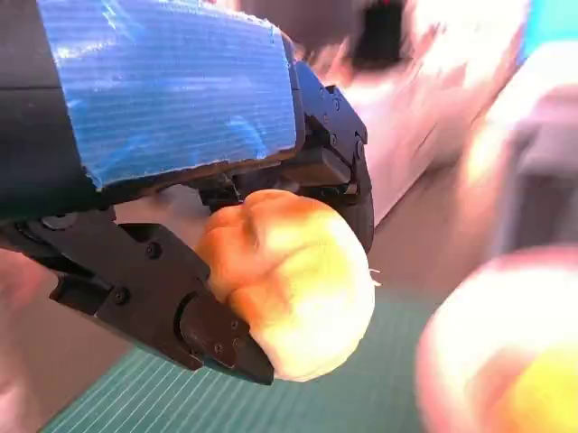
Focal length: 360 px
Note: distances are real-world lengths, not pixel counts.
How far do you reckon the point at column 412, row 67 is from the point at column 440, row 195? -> 0.79 m.
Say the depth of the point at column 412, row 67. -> 1.74 m.
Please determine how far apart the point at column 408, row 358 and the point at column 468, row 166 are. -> 2.62 m.
